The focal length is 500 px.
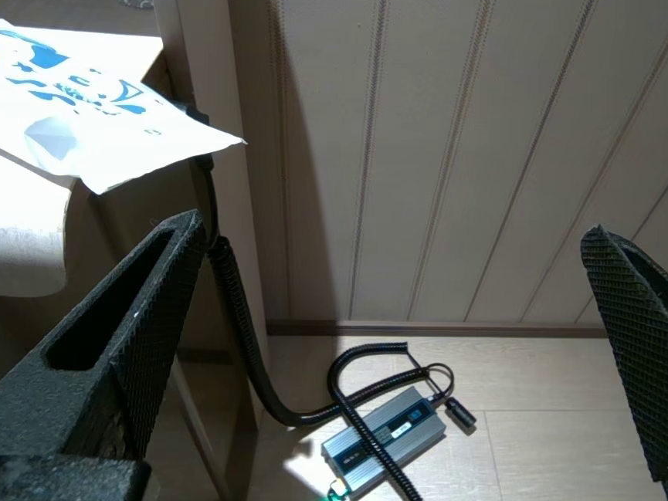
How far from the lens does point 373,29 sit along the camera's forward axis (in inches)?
22.24

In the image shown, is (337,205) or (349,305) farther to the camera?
(349,305)

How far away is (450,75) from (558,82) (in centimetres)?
13.9

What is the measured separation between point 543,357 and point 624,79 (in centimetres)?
57.4

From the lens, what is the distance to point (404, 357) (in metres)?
1.007

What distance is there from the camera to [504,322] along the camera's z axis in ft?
3.512

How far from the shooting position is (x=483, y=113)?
65.6 centimetres

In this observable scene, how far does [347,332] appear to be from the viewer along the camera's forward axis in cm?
105.4

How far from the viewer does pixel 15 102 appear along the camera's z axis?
0.985 feet

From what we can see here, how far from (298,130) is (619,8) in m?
0.409

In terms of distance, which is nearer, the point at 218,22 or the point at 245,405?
the point at 218,22

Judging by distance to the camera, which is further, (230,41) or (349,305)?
(349,305)

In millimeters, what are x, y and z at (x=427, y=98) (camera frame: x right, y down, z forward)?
(122, -198, 638)

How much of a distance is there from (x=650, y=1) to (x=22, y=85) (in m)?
0.608

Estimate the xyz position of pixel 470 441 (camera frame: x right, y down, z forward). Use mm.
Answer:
(248, 346, 893)

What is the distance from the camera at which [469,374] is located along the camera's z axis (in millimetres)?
969

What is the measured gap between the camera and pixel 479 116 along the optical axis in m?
0.659
